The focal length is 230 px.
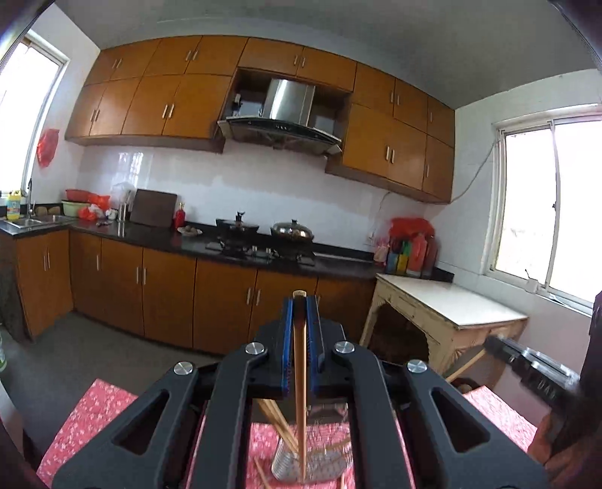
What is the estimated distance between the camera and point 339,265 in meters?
1.684

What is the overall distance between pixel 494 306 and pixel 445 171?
4.132 feet

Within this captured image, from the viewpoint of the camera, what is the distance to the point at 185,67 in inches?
48.12

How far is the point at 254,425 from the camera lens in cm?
38.3

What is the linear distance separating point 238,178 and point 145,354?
151.3 cm

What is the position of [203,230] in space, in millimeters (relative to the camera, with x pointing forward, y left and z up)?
(1788, 791, 114)

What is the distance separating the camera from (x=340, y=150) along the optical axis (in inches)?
61.31

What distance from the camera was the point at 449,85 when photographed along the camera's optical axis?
1.335 meters

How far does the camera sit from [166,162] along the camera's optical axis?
1.664 meters

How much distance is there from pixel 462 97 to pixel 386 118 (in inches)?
34.74

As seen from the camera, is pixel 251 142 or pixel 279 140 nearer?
pixel 279 140

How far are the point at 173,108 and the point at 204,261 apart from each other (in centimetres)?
113.3

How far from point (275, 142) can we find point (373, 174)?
0.766 m

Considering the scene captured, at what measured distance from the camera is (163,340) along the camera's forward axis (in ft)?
4.344

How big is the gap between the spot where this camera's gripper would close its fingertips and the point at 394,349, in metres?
1.290

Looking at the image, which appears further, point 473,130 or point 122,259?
point 473,130

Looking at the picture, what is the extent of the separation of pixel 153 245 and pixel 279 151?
1.221 m

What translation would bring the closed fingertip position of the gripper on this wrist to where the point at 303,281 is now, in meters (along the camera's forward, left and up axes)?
(1.286, -0.021, -0.189)

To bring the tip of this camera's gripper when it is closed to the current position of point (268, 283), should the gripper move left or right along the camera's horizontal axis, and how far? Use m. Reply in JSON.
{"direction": "left", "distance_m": 0.194}

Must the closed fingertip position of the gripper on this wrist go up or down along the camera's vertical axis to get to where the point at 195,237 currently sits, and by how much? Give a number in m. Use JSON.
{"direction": "up", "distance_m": 0.087}

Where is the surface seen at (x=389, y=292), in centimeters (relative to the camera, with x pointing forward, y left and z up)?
(128.6, -52.5, -28.5)

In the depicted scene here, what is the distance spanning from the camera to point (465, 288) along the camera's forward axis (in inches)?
57.35

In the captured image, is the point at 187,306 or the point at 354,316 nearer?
the point at 187,306

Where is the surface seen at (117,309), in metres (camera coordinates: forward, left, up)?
(1.225, 1.300, -0.461)

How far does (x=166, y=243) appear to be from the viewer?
128.8 centimetres
